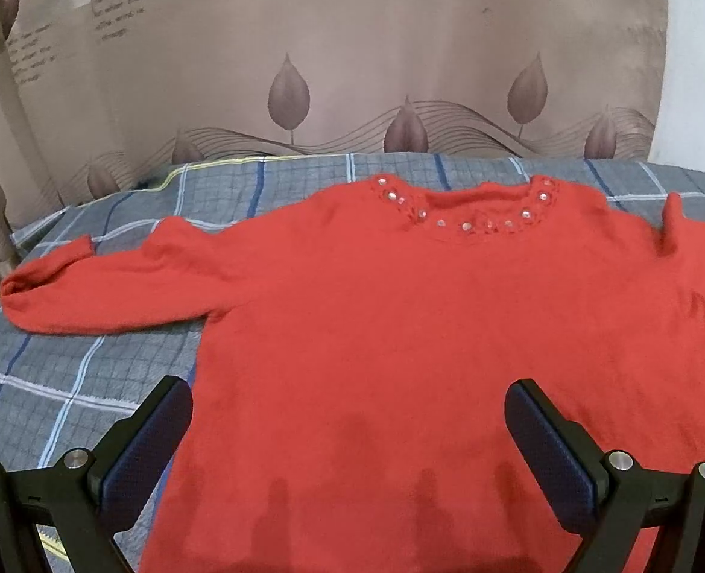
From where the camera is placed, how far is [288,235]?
32.3 cm

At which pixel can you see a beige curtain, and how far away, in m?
[345, 41], 0.347 m

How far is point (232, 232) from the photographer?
330 mm

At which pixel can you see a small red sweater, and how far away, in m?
(404, 331), 0.234 m

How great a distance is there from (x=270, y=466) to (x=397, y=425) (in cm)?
6.9

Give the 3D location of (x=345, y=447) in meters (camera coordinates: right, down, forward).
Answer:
(-0.003, 0.083, 0.178)

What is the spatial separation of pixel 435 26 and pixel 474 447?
391mm

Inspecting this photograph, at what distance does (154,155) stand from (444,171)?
383 mm

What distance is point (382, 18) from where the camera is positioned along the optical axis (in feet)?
1.056

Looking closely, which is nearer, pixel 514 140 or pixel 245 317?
pixel 245 317

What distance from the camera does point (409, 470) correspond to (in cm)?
16.5

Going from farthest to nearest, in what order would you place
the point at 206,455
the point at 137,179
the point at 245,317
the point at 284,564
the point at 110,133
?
1. the point at 137,179
2. the point at 110,133
3. the point at 245,317
4. the point at 206,455
5. the point at 284,564

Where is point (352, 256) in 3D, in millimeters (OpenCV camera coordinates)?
(0, -24, 297)

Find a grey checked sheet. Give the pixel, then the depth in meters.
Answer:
(45,393), 0.204 meters

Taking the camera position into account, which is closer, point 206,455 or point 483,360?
point 206,455

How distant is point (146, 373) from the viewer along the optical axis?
0.222 metres

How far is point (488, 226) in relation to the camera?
0.310 meters

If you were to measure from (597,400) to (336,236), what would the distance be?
9.43 inches

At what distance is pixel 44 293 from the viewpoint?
278 millimetres

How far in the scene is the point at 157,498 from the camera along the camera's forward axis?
0.156 metres
